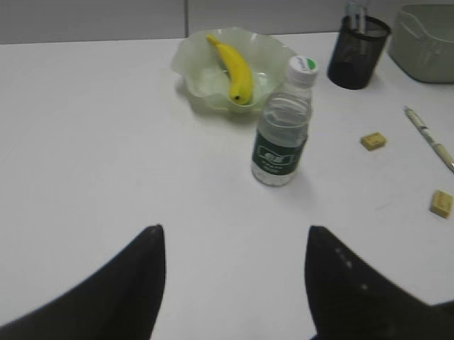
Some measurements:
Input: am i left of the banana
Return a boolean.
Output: True
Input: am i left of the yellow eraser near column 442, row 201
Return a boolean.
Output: True
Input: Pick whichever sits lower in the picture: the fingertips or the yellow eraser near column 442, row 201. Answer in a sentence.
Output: In the picture, the fingertips appear lower than the yellow eraser near column 442, row 201.
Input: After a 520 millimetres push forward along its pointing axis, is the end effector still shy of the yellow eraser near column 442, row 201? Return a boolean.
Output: False
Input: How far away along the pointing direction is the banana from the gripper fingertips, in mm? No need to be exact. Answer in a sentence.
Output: The fingertips would come level with the banana after a forward move of 426 millimetres.
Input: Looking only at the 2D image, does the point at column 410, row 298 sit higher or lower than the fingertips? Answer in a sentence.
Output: The point at column 410, row 298 is lower in the 2D image.
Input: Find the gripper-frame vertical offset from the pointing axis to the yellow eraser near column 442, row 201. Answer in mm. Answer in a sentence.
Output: The up/down offset of the yellow eraser near column 442, row 201 from the tool axis, in gripper coordinates, is 140 millimetres down.
